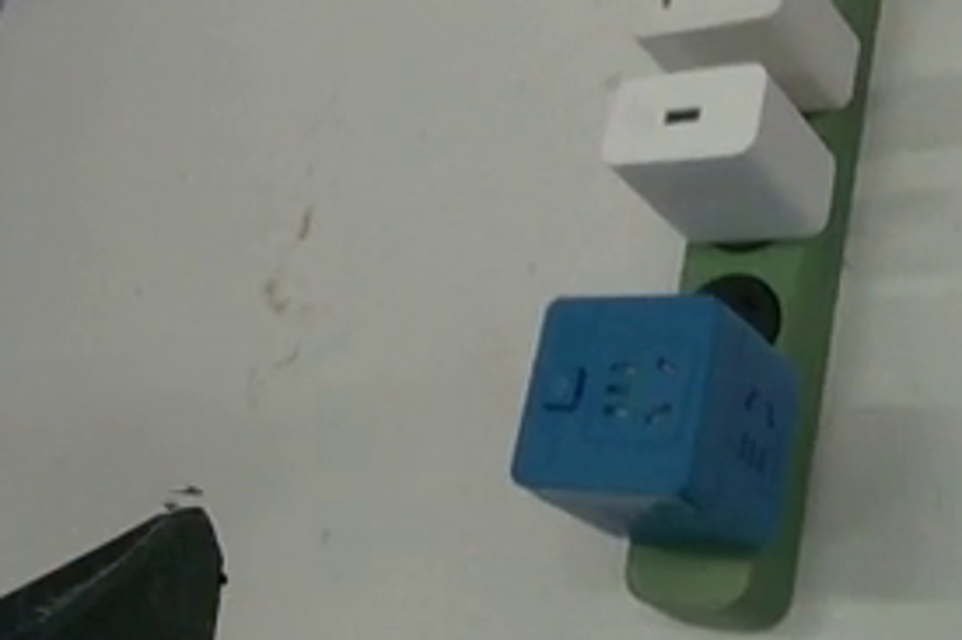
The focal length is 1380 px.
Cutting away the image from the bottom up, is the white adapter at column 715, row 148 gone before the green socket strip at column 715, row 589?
No
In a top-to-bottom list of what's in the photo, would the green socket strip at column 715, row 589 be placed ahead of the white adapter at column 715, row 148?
No
